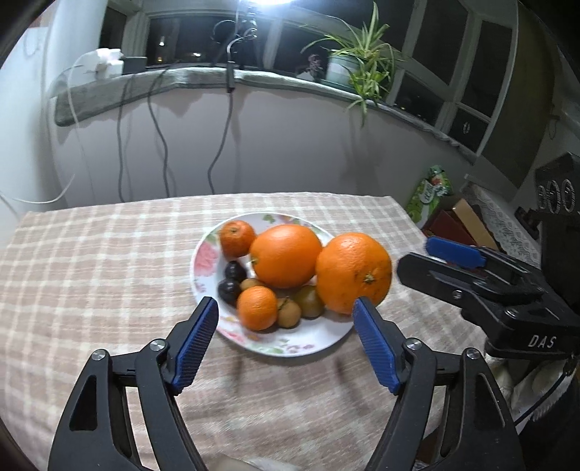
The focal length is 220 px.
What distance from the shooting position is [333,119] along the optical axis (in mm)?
481

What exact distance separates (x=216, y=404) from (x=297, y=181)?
545mm

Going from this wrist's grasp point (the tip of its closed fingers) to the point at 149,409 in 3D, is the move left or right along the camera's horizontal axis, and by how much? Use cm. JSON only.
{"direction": "left", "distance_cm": 4.0}

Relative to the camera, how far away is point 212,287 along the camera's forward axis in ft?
0.656

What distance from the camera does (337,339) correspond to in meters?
0.178

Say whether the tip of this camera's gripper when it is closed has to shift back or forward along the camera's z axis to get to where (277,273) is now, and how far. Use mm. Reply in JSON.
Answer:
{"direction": "forward", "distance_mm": 70}

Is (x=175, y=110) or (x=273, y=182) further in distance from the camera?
(x=273, y=182)

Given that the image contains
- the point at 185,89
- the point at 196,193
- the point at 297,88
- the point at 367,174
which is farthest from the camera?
the point at 367,174

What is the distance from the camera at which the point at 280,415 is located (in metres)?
0.144

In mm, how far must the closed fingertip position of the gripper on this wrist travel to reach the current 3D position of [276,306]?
56

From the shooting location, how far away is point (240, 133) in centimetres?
44.9

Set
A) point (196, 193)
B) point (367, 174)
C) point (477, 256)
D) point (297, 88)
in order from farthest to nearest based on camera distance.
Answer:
point (367, 174)
point (196, 193)
point (297, 88)
point (477, 256)

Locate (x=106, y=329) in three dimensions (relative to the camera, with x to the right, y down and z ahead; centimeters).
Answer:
(-17.8, 8.8, 15.4)

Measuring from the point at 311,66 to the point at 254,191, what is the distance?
864 millimetres

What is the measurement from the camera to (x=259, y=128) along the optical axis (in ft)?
1.482

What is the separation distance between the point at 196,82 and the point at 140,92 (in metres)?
0.117

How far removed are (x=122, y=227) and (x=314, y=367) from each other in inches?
11.63

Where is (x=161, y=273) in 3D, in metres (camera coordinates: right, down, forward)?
(-0.139, 0.036, 0.221)

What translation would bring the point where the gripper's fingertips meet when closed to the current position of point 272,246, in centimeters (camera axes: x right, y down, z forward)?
(-1.2, -2.9, 6.9)

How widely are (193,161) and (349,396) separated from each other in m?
0.514

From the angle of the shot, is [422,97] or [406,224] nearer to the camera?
[406,224]

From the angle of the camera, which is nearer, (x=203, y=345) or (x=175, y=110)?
(x=203, y=345)

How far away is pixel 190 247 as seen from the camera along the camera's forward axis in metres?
0.257

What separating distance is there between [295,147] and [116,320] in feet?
1.654

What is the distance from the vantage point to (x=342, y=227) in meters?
0.352

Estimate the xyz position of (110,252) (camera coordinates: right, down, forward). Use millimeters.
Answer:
(-221, 15, 216)

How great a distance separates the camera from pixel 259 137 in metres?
0.468
